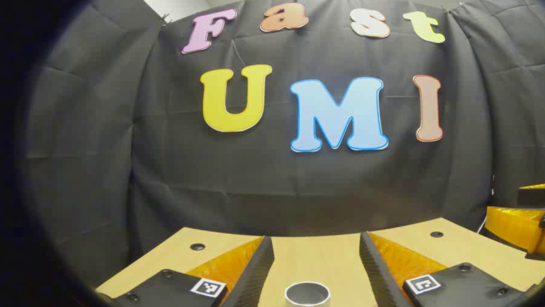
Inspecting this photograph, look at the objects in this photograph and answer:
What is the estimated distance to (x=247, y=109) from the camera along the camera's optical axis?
804mm

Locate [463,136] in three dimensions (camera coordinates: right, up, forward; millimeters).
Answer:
(916, 90, 590)

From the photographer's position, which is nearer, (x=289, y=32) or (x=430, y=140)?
(x=430, y=140)

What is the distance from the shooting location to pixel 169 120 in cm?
89.1

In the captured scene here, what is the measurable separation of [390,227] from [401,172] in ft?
0.941

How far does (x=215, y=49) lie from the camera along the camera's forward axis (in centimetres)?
85.7

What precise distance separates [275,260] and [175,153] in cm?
70.7

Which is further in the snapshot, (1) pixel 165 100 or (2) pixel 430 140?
(1) pixel 165 100

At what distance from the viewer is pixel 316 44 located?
0.752m

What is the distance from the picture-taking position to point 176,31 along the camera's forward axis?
949 mm

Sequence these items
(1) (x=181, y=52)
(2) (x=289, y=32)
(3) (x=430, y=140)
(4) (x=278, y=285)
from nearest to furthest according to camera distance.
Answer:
1. (4) (x=278, y=285)
2. (3) (x=430, y=140)
3. (2) (x=289, y=32)
4. (1) (x=181, y=52)

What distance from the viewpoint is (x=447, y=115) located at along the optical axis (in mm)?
613

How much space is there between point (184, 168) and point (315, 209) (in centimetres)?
63.3

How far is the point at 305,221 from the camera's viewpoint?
2.455ft

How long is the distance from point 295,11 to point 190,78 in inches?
27.32

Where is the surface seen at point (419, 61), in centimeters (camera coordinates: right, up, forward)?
(69.3, 52.6, 64.0)

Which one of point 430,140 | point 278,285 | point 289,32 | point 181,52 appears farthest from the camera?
point 181,52

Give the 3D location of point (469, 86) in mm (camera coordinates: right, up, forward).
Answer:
(1039, 424, 566)

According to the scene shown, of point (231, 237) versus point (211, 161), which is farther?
point (211, 161)

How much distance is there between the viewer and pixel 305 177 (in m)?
0.751

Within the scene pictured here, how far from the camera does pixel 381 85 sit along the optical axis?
0.684 meters

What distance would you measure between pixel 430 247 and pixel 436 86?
817 millimetres

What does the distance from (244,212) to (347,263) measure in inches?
19.35
